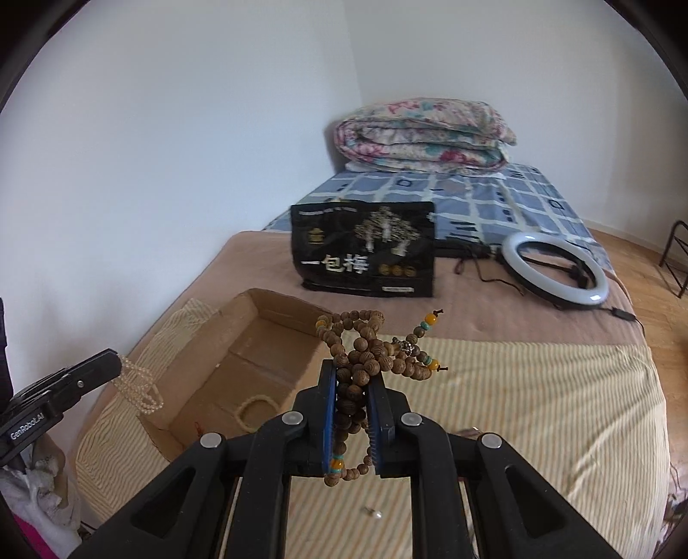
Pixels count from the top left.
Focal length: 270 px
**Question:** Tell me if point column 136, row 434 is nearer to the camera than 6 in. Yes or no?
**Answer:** no

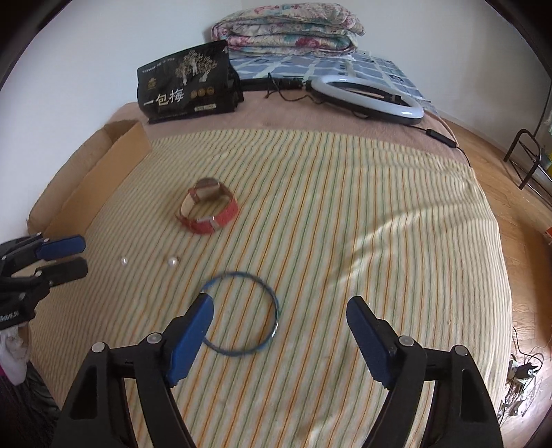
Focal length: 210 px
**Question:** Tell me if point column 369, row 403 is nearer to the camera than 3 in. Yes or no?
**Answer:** no

